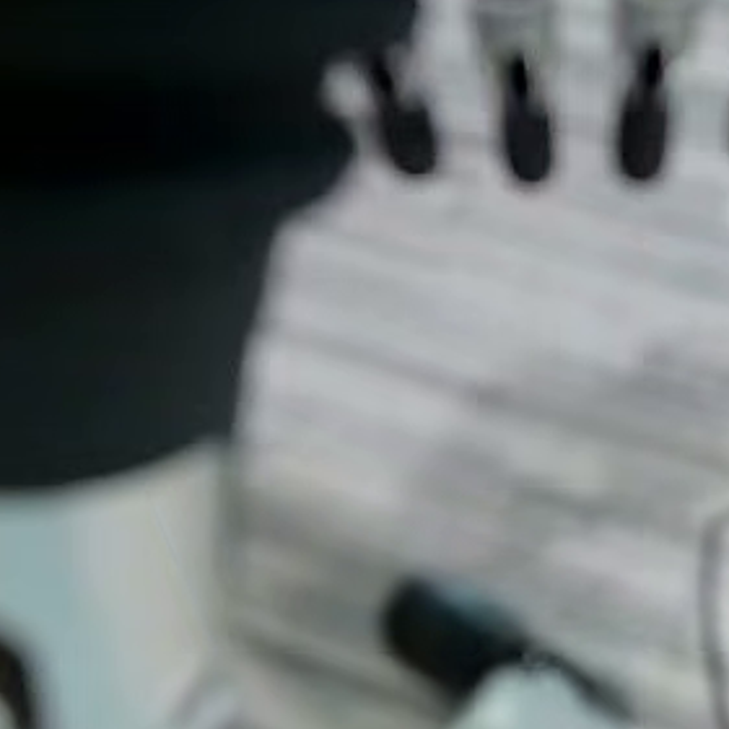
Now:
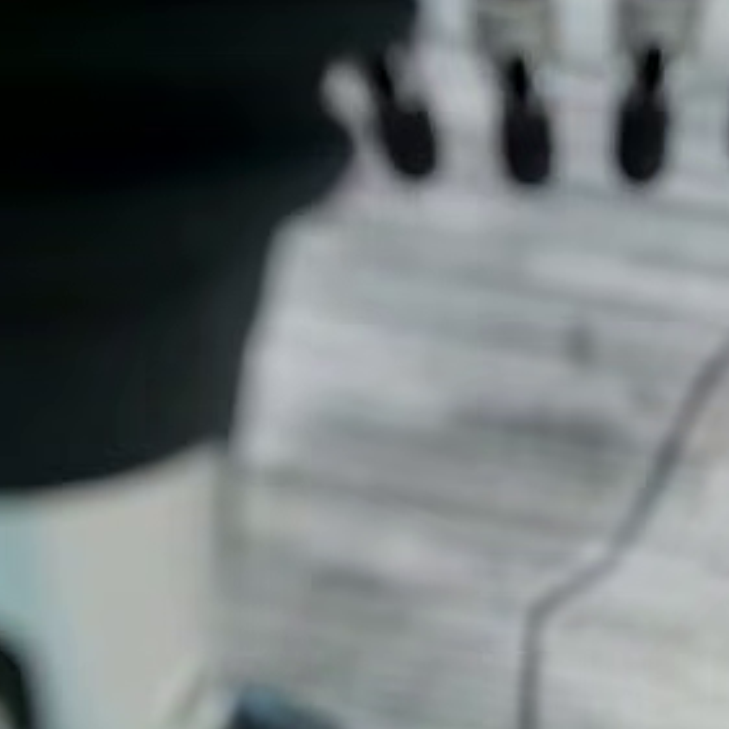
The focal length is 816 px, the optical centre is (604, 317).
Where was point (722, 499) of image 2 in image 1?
out of view
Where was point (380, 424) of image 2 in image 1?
[575, 353]
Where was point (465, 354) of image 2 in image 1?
[658, 295]
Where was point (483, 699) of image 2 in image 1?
[656, 616]
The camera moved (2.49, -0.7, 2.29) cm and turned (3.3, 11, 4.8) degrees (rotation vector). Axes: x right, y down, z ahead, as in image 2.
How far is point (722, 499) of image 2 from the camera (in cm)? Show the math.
Match in image 1: out of view, so can't triangulate
Depth by eye ≈ 60.2 cm
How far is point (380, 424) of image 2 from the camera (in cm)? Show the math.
Match in image 1: (575, 353)
Lens distortion: small
Without the rotation = (575, 353) rotated by (-3.3, -11, -4.8) degrees = (420, 411)
Parallax in x = 420 - 380 = 40 px
Pixels from centre = 420 - 604 = -184 px
Depth = (focal length * move right - pixels from centre * move ahead) / parallax = (816 * 2.49 - (-184) * 2.29) / 40 = (2031.84 - (-421.36)) / 40 = 2453.2 / 40 = 61.3 cm
